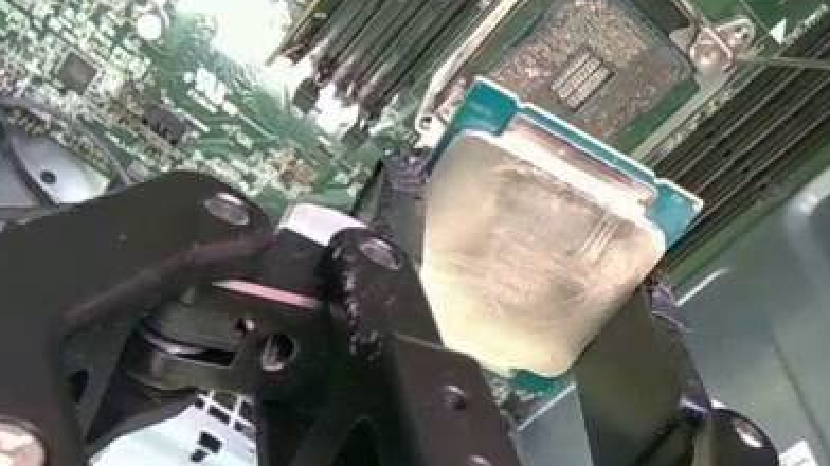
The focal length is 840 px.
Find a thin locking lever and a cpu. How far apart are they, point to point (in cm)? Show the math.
Thin locking lever: pixel (826, 64), depth ≈ 28.1 cm
Cpu: pixel (540, 265), depth ≈ 14.7 cm
Offset in the image plane ≈ 13.3 cm
Depth offset = 28.1 − 14.7 = 13.4 cm
Distance = √(offset in the image plane² + depth offset²) = √(13.3² + 13.4²) = 18.9 cm
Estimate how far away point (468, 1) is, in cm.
27.0
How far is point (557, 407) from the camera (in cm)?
35.9
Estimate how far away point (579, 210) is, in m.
0.140
